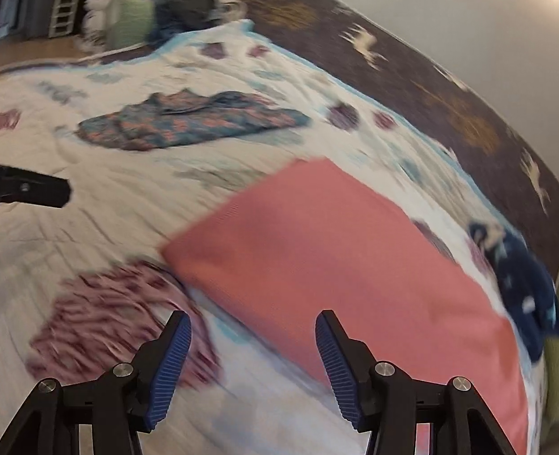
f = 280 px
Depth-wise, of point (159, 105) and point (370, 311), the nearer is point (370, 311).
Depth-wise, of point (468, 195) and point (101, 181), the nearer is point (101, 181).
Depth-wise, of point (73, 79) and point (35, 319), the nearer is point (35, 319).
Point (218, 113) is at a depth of 43.8cm.
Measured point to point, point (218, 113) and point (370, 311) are 39.5cm apart.
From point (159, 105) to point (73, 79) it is 33.0cm.
